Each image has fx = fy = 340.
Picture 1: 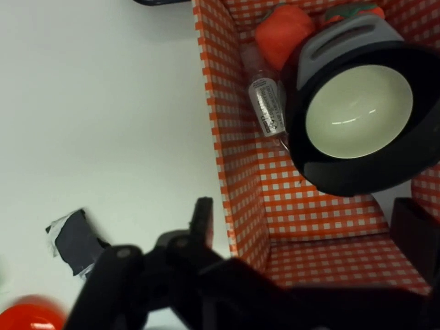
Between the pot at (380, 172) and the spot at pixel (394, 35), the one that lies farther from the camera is the pot at (380, 172).
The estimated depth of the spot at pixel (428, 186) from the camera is 26.3 centimetres.
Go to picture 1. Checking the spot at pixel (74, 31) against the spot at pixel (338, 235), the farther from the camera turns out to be the spot at pixel (74, 31).
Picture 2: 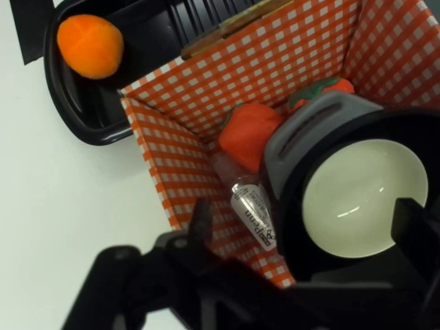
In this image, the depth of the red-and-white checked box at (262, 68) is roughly 22.3 centimetres.
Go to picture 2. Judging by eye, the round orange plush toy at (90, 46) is 29.5 centimetres from the camera.
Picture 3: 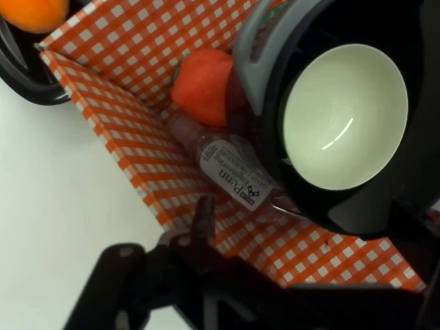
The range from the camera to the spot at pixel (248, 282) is 8.8 centimetres.
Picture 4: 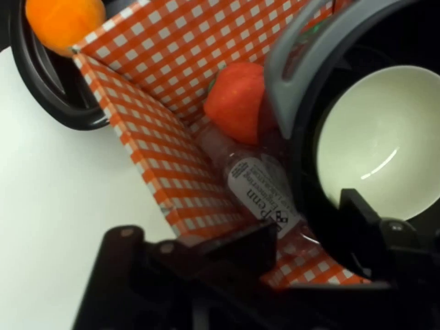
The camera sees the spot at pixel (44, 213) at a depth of 26.2 centimetres.
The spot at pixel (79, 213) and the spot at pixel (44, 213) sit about 2.9 centimetres from each other.
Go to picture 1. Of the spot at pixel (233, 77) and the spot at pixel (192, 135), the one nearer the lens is the spot at pixel (233, 77).
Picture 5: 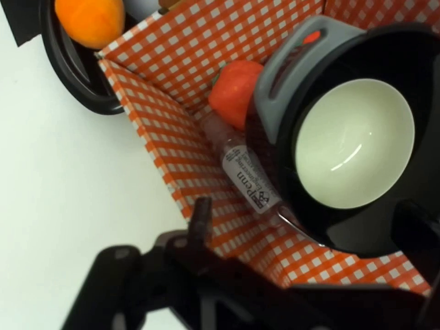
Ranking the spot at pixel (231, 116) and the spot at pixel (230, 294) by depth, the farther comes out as the spot at pixel (231, 116).
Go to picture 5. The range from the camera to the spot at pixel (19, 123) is 32.8 centimetres.
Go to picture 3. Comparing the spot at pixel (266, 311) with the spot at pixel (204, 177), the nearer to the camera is the spot at pixel (266, 311).
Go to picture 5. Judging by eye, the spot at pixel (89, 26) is 28.2 centimetres from the camera.
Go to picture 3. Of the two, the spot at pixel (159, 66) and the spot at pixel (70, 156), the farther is the spot at pixel (70, 156).
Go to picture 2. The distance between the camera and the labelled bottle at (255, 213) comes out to 23.9 centimetres.
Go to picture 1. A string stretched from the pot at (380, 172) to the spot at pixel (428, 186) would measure 7.3 centimetres.
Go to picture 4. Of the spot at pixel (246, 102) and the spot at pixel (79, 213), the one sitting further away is the spot at pixel (79, 213).
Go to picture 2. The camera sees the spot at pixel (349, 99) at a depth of 14.1 centimetres.
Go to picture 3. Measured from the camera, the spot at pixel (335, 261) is 23.2 centimetres away.
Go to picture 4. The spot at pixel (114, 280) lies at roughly 9.5 centimetres from the camera.
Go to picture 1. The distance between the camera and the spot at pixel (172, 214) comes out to 35.7 centimetres.
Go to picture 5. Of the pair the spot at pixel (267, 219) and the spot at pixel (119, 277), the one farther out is the spot at pixel (267, 219).
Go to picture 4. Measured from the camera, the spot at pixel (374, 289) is 9.4 centimetres away.
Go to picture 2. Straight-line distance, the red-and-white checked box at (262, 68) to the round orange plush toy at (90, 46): 16.2 centimetres.
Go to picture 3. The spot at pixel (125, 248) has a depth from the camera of 11.1 centimetres.
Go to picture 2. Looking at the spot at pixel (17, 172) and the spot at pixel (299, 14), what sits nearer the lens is the spot at pixel (299, 14).
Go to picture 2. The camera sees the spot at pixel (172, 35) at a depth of 32.1 centimetres.
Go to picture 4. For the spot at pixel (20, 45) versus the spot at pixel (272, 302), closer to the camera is the spot at pixel (272, 302).
